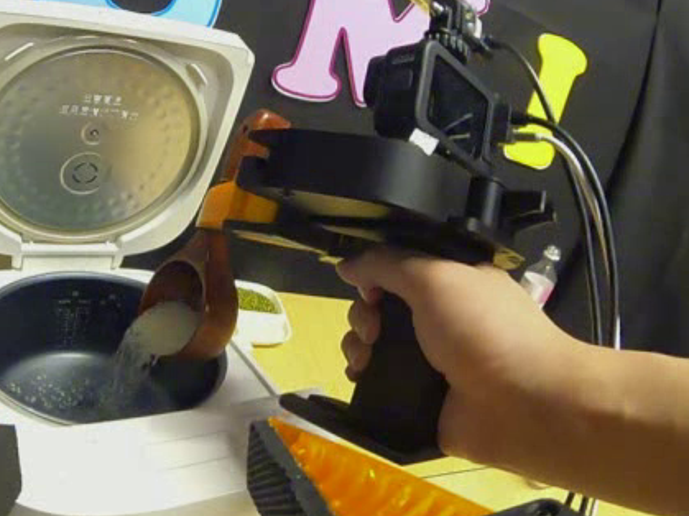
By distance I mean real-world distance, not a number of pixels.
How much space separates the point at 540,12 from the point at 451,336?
0.930 meters

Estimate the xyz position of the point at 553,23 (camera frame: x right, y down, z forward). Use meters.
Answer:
(0.465, -0.475, 0.900)

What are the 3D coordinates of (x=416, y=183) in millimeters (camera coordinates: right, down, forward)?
(28, -30, 193)

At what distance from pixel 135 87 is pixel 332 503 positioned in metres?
0.350

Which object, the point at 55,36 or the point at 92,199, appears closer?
the point at 55,36

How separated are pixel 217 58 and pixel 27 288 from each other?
0.263 metres

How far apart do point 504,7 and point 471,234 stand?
2.736ft

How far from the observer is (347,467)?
0.133m

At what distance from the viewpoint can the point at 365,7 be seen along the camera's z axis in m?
0.748

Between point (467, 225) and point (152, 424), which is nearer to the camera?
point (467, 225)

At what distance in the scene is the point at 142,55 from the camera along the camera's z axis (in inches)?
13.02

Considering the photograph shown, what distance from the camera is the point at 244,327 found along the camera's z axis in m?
0.675

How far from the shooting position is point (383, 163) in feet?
0.619

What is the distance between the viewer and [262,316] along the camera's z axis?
71.8 centimetres

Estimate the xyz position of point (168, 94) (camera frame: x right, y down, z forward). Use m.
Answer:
(-0.130, -0.144, 0.370)

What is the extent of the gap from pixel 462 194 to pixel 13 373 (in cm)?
38.9

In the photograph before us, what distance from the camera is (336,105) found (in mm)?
810

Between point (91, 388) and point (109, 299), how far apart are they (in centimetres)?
9.4

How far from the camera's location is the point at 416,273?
9.15 inches

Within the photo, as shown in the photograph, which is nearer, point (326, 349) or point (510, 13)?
point (326, 349)

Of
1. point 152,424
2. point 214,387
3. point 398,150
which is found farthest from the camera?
point 214,387

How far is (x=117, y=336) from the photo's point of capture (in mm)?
454

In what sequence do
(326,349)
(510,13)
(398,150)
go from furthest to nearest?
(510,13) → (326,349) → (398,150)
